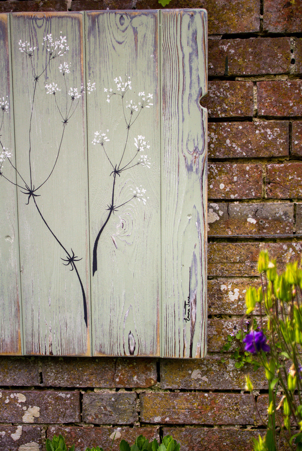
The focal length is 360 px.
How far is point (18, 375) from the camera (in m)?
0.707
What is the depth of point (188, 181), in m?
0.640
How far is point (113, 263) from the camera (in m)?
0.652
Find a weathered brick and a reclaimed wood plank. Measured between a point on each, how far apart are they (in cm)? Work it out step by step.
Weathered brick: pixel (197, 408), depth ≈ 69.1 cm
Reclaimed wood plank: pixel (184, 182), depth ≈ 64.0 cm
Offset across the image ≈ 42.6 cm
Depth offset = 69.1 - 64.0 = 5.1 cm
Distance = sqrt(offset across the image^2 + depth offset^2) = sqrt(42.6^2 + 5.1^2) = 42.9 cm
